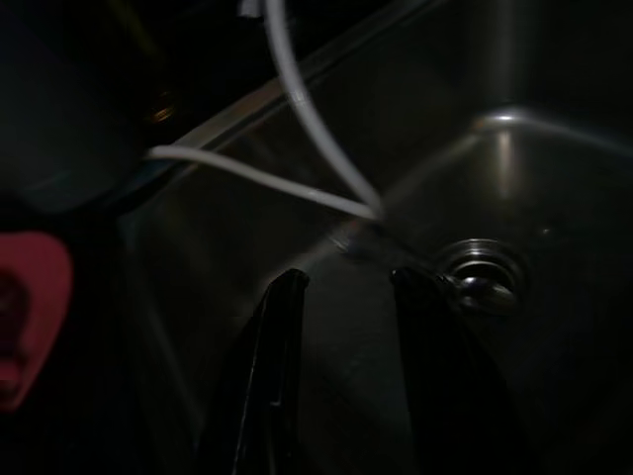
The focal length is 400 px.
Depth of the spot at (163, 105) from the viewer? A rough figure will do.
36 cm
Can you tell how far the spot at (479, 301) is from the camera? A rough figure will do.
38 cm
How far away from the viewer does the spot at (466, 83) sit? A rough figure will do.
46 cm
the depth at the spot at (418, 66)? A rough figure will do.
42 cm
